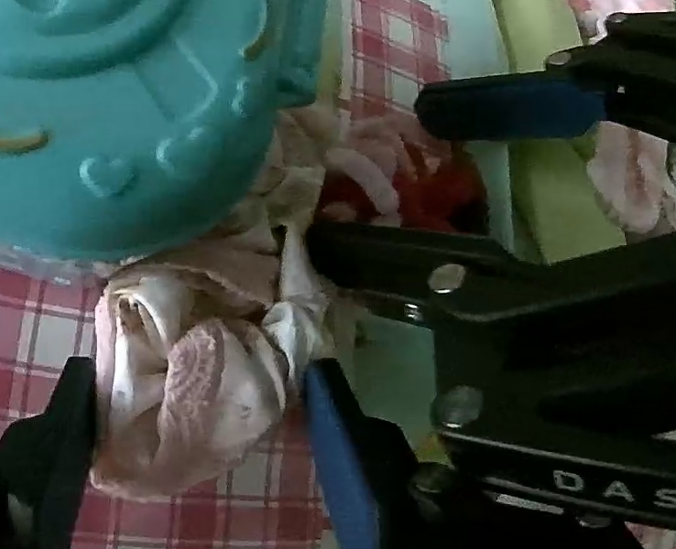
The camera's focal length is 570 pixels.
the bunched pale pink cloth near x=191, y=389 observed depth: 103 mm
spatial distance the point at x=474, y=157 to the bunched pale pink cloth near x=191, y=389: 113 mm
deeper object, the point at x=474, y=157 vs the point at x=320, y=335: The point at x=474, y=157
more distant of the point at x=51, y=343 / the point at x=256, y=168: The point at x=51, y=343
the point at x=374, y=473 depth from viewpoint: 88 mm
